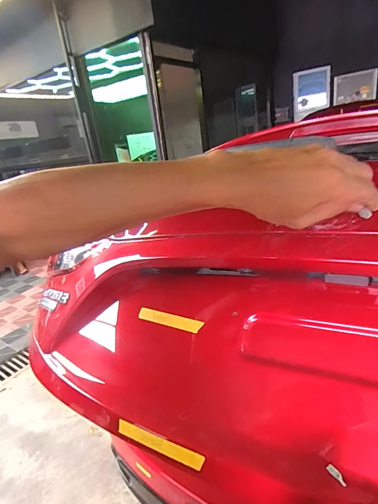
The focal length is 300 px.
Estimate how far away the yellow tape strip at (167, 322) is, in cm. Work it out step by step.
Edges: (139, 312), (201, 328)
True span ≈ 10.0 cm
Span in the image = √((201 − 139)² + (328 − 312)²) = 64 px
Depth = focal length × true span ÷ span in the image = 300 × 10.0 ÷ 64 = 46.9 cm
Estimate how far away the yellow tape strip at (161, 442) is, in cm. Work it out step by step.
Edges: (118, 424), (203, 464)
True span ≈ 12.3 cm
Span in the image = √((203 − 118)² + (464 − 424)²) = 94 px
Depth = focal length × true span ÷ span in the image = 300 × 12.3 ÷ 94 = 39.3 cm
